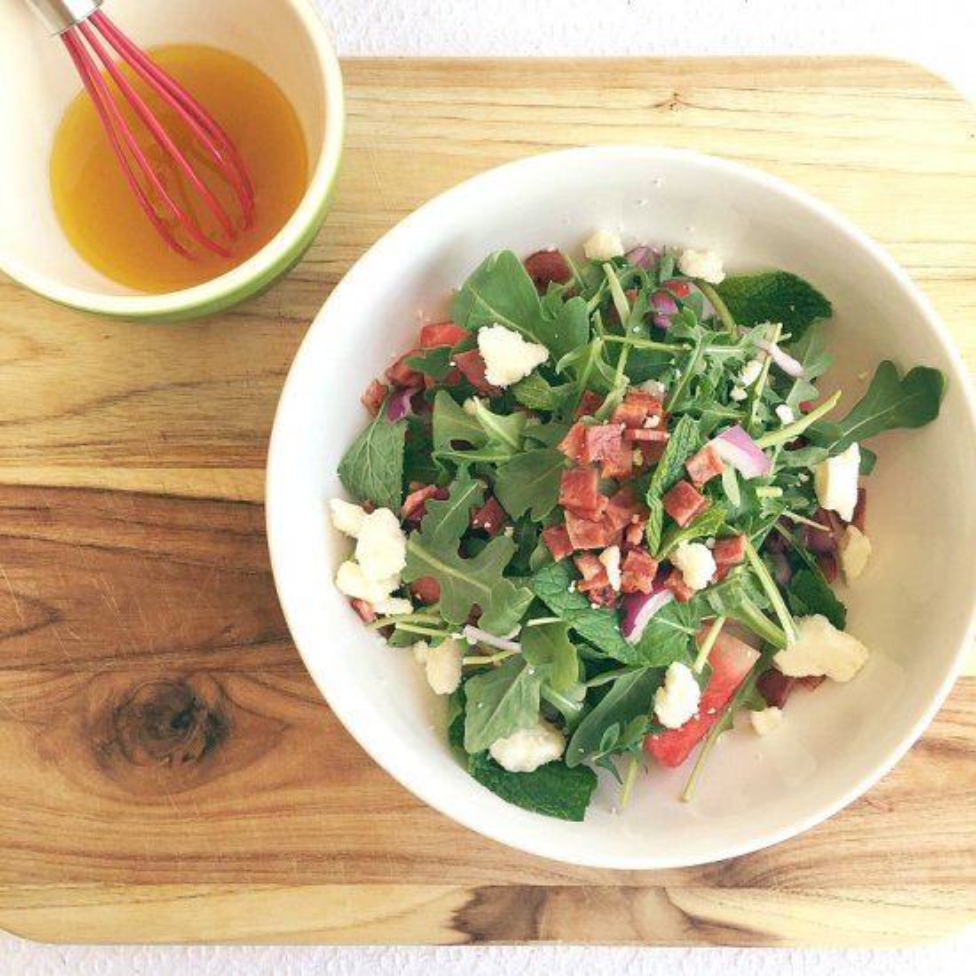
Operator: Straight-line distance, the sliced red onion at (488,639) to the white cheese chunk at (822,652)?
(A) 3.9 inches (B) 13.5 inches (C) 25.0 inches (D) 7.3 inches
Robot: A
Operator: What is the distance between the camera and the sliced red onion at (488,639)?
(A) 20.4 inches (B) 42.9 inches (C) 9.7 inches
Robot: A
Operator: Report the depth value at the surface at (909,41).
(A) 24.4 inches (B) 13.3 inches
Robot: A
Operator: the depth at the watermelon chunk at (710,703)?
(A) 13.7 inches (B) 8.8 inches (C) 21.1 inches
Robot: C
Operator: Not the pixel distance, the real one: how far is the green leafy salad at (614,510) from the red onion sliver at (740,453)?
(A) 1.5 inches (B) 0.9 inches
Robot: A
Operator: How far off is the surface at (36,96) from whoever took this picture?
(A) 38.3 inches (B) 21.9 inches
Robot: B
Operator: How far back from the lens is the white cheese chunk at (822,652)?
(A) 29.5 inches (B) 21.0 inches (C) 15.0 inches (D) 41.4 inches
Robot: B
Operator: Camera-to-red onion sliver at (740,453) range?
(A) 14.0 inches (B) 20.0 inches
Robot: B
